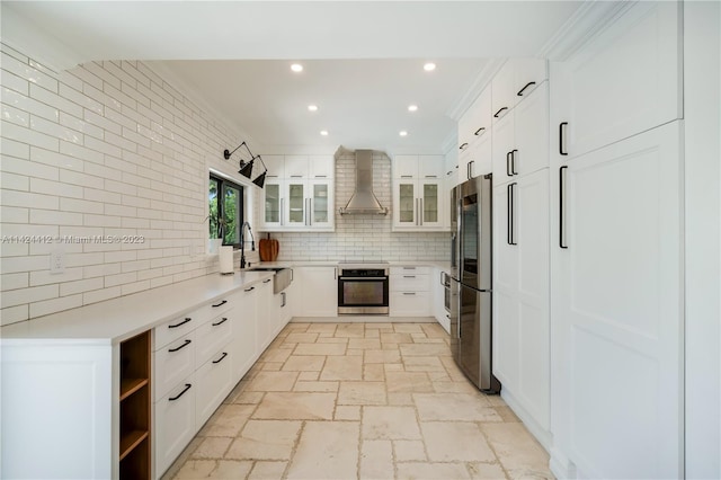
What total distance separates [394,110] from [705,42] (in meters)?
2.59

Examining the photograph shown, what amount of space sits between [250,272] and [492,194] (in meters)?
2.57

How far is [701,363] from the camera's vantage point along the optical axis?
911 mm

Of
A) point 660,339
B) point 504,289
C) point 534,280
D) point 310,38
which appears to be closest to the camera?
point 660,339

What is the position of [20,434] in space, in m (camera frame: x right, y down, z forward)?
(-1.30, 0.74, 1.14)

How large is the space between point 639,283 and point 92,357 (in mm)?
2065

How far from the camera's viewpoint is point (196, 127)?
2814 mm

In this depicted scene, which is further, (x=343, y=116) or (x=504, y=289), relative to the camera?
(x=343, y=116)

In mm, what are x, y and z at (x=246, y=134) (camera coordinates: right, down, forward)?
(-1520, -1400, 3957)

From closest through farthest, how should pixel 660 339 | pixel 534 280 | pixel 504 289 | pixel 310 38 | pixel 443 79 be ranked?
pixel 660 339, pixel 310 38, pixel 534 280, pixel 504 289, pixel 443 79

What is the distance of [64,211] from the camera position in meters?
1.54

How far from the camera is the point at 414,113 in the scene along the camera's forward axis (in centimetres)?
333

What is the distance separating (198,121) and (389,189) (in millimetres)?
2958

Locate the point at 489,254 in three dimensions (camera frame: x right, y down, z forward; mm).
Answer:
(1013, 111, 2338)

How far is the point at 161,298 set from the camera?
6.15 feet

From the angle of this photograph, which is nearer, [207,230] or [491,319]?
[491,319]

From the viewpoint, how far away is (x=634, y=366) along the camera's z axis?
1.13 m

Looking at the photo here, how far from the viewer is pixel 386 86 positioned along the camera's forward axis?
2.70 m

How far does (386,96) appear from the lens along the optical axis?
2908 millimetres

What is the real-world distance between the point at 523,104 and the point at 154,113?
2.61m

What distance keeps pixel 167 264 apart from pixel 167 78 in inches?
57.9

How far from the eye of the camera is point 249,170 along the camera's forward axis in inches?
140

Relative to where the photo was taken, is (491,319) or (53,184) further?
(491,319)
